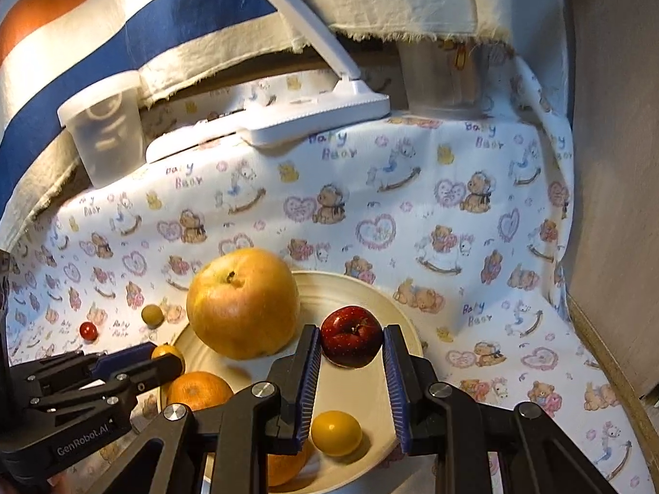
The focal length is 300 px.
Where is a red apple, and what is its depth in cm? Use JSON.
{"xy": [352, 335], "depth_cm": 11.5}
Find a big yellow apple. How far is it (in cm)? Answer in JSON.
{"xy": [242, 298], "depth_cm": 17.7}
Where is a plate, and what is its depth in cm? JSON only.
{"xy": [358, 392], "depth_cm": 19.2}
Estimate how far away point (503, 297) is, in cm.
28.1
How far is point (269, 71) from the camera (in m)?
0.282
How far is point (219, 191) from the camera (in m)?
0.234
